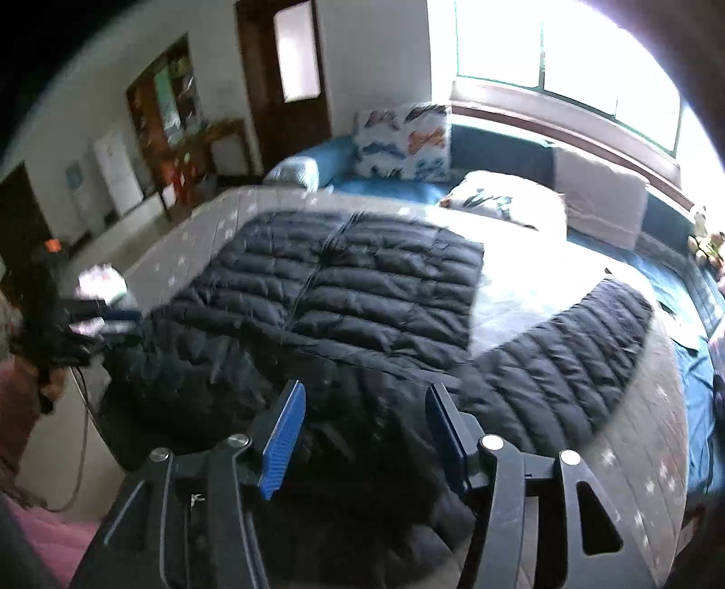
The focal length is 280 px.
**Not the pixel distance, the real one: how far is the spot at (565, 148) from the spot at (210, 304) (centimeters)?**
151.4 cm.

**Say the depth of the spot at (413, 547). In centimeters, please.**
13.4 cm.

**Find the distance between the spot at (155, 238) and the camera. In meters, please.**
2.001 m.

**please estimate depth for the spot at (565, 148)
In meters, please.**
0.893 m.

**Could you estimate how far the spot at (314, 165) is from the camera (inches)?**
45.0 in.

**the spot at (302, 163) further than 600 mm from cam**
Yep.

